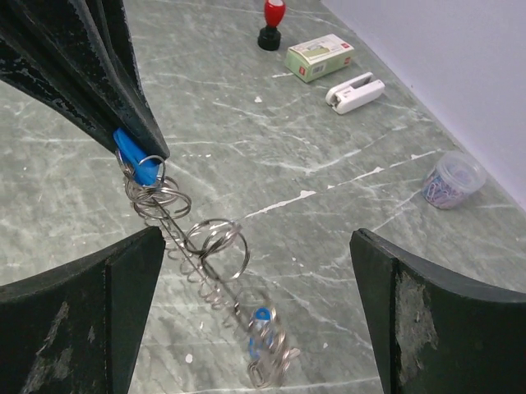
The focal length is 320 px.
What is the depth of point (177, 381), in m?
0.28
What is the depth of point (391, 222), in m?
0.41
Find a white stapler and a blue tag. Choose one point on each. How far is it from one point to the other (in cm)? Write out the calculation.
White stapler: at (357, 92), depth ~ 50.1 cm
Blue tag: at (132, 153), depth ~ 10.9 cm
Gap in the image plane ~ 23.4 cm
Depth gap = 50.1 - 10.9 = 39.2 cm
Straight-line distance = sqrt(gap in the image plane**2 + depth gap**2) = sqrt(23.4**2 + 39.2**2) = 45.7 cm
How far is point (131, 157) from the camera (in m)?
0.11
